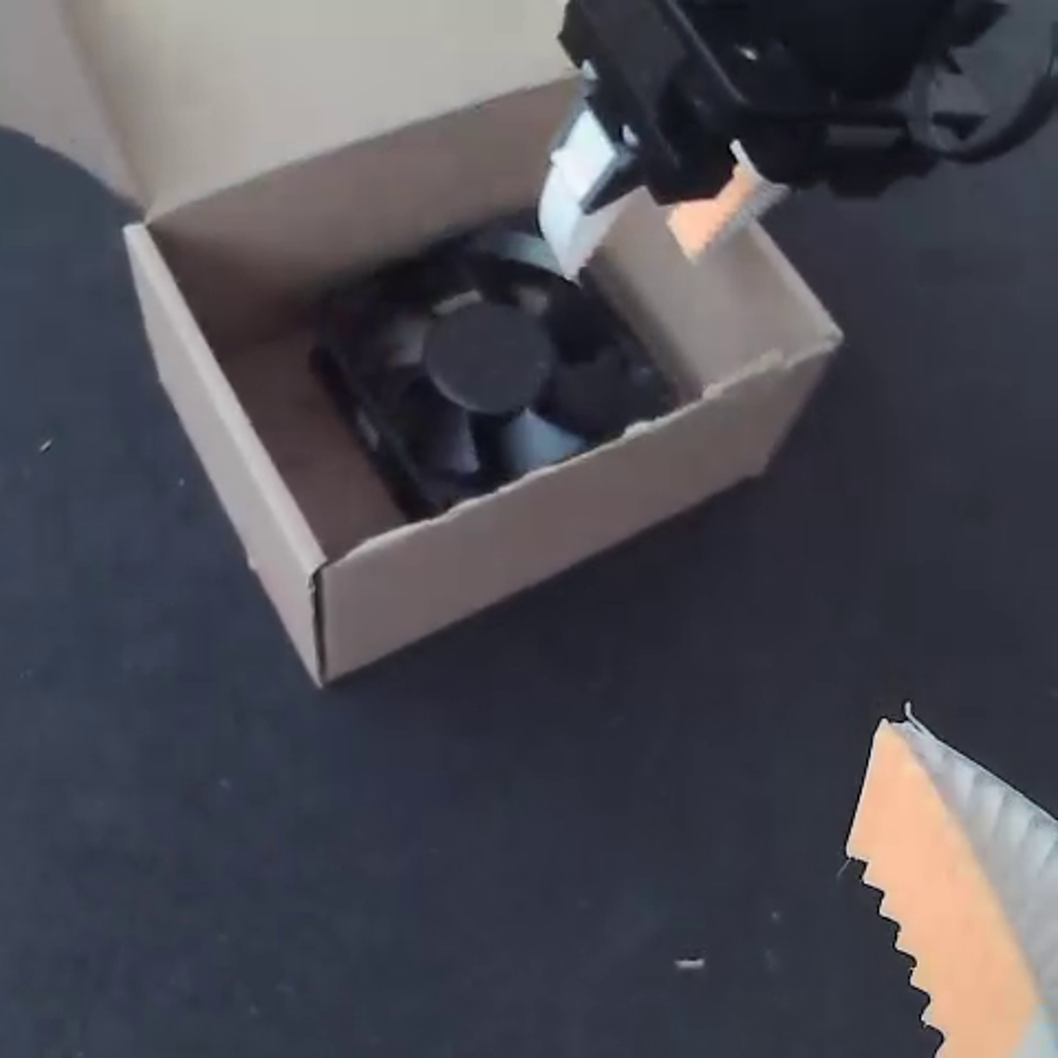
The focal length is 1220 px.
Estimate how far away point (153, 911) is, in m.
0.344
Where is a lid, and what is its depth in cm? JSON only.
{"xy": [173, 98], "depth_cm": 34.7}
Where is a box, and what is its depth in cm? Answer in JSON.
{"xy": [296, 142], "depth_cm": 35.1}
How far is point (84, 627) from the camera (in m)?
0.381
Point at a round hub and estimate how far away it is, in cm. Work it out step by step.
Pixel: (488, 353)
Endpoints: (432, 329), (544, 385)
Apparent span = √((544 - 432)² + (385 - 329)²) = 125 px
Actual span ≈ 4.1 cm
Distance = focal length × actual span / apparent span = 1220 × 4.1 / 125 = 40.0 cm
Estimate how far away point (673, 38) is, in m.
0.241
